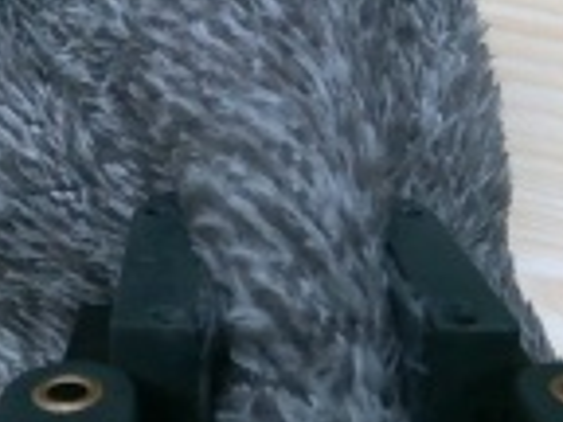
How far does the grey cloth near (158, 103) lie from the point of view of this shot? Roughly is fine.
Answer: That's 99 millimetres.
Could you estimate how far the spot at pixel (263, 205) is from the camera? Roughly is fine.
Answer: The spot at pixel (263, 205) sits about 87 millimetres away.
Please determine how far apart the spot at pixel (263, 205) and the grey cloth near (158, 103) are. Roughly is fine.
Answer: They're about 21 millimetres apart.
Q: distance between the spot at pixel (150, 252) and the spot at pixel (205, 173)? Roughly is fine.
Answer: My estimate is 10 millimetres.
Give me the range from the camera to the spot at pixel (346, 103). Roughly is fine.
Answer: It's about 95 millimetres away.
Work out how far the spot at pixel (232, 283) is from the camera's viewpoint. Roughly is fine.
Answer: Somewhere near 83 millimetres.
